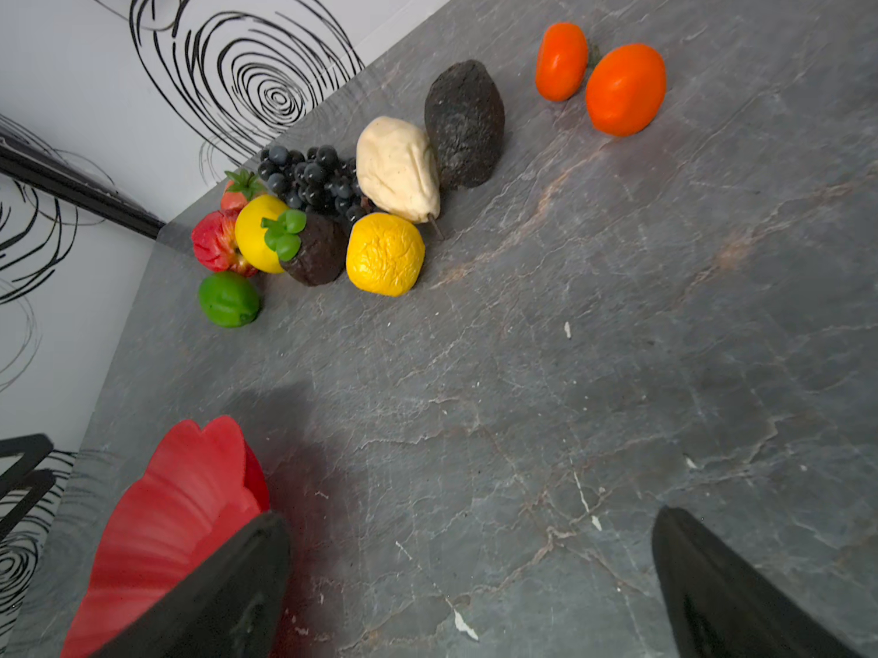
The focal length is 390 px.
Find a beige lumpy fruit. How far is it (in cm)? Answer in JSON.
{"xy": [398, 180], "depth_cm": 28.5}
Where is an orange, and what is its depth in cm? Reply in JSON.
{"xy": [628, 83], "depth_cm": 20.9}
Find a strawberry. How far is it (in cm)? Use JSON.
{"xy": [211, 236], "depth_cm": 41.2}
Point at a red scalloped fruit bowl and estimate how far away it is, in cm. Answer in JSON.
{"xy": [200, 491], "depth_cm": 31.2}
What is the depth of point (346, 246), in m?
0.352
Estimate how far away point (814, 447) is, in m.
0.147
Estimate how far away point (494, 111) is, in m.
0.268
